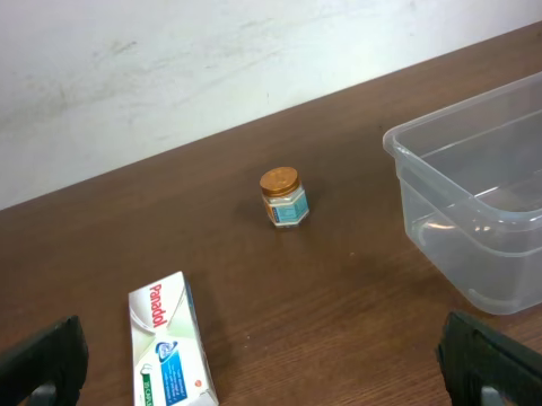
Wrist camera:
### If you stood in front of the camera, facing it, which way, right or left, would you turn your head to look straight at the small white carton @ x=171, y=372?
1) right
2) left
1

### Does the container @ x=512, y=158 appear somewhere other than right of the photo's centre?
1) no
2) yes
1

